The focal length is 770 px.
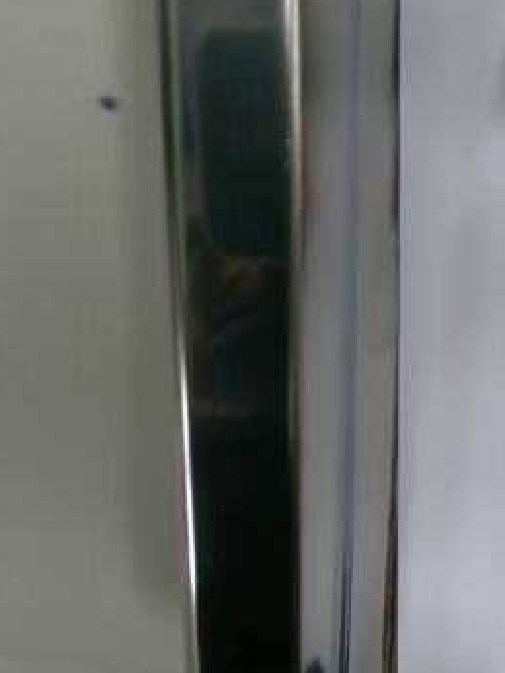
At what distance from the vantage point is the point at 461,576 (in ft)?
0.36

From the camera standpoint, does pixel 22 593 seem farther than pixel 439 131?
Yes

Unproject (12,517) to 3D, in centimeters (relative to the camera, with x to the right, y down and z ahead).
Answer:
(-3.4, 2.6, 11.0)

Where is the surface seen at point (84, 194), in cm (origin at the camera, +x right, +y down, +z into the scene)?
(-2.1, -1.7, 9.5)

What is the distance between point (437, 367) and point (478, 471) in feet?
0.05

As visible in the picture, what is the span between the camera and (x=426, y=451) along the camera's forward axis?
0.339 ft

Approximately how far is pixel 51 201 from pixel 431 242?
0.155 ft

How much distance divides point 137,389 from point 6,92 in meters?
0.04

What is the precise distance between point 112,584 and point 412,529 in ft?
0.14

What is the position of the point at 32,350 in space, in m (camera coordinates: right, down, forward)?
(-0.029, 0.002, 0.102)

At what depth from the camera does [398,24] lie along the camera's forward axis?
0.09m

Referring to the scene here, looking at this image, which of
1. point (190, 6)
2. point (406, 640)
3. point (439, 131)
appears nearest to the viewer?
point (190, 6)

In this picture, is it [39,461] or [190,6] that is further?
[39,461]

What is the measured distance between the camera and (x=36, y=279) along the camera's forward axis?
0.325 ft

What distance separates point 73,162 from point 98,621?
6.7cm

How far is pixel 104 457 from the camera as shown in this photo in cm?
10.6

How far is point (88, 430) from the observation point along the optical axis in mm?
105

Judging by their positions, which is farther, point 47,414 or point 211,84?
point 47,414

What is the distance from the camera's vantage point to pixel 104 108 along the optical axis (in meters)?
0.09

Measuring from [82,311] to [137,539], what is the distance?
34mm

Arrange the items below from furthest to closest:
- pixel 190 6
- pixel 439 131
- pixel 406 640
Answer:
pixel 406 640 > pixel 439 131 > pixel 190 6

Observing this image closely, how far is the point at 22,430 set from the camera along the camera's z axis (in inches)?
4.17

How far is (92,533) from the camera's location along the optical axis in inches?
4.33
